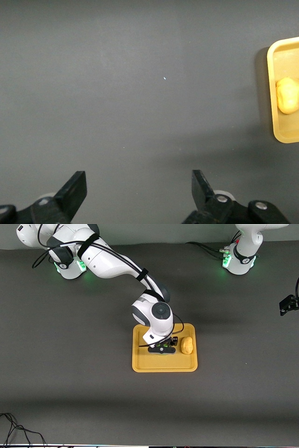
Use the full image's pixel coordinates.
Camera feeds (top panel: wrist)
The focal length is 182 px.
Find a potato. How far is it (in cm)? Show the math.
Position in the image: (288, 95)
Endpoints: (287, 77), (287, 114)
Span in the image = 114 - 77 = 37 px
True span ~ 9.1 cm
Distance from the camera = focal length * true span / span in the image = 182 * 9.1 / 37 = 44.8 cm
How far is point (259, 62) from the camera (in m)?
0.474
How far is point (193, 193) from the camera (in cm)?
14.4
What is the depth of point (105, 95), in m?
0.500
